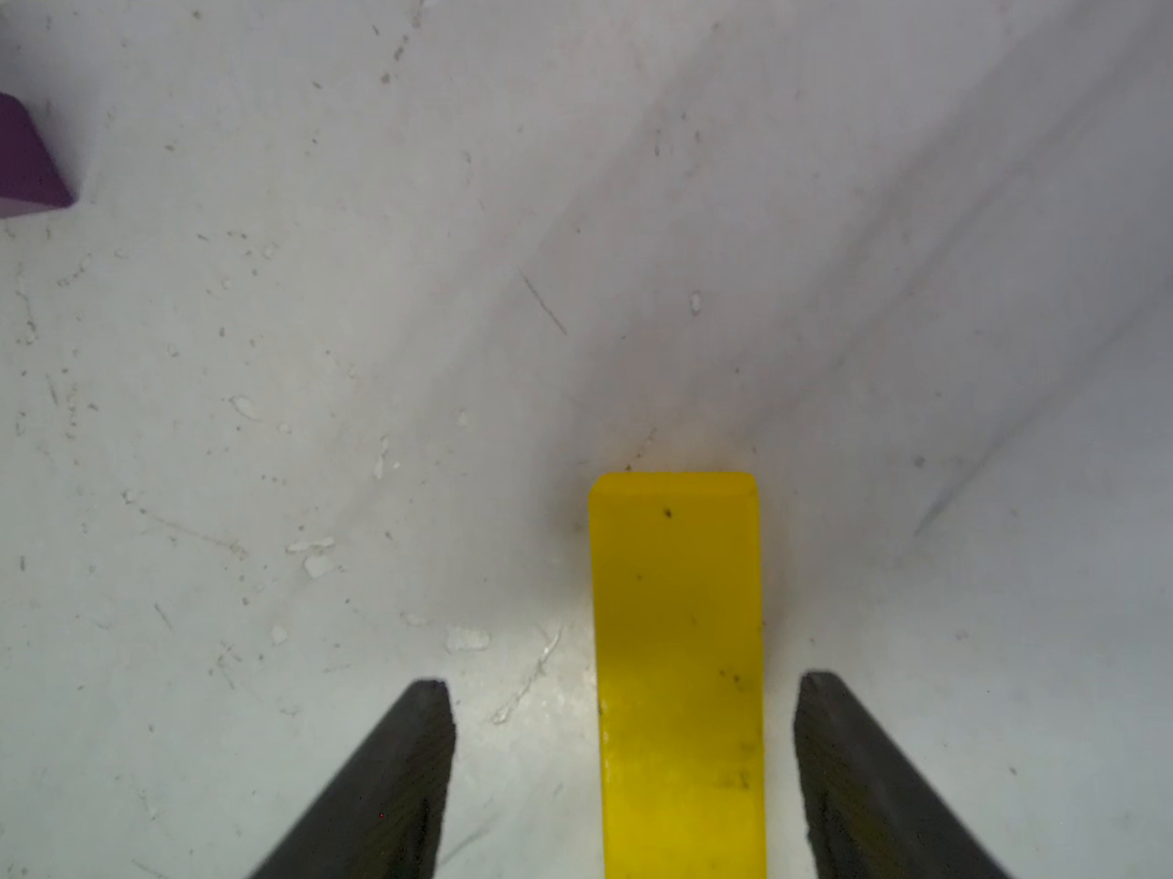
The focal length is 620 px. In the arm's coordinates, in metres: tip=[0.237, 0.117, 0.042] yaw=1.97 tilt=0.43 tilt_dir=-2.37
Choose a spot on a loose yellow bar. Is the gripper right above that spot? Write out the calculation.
Loose yellow bar: at (678, 679)
Going straight down, the gripper lands at: (636, 657)
Offset right in the image: about 0.008 m
Offset up in the image: about -0.003 m
Image right, in the arm's axes = (cos(yaw), sin(yaw)) = (cos(1.97), sin(1.97)) = (-0.389, 0.921)
Image up, in the arm's axes = (-sin(yaw), cos(yaw)) = (-0.921, -0.389)
Move = offset right * image right + offset up * image up = 0.008 * (-0.389, 0.921) + (-0.003) * (-0.921, -0.389) = (0.000, 0.009) m
Target = tip + move = (0.237, 0.117) + (0.000, 0.009) = (0.237, 0.126) m
Length of the move = sqrt(0.000^2 + 0.009^2) = 0.009 m
Lined up (within 0.02 m)? 0.009 < 0.02, so yes
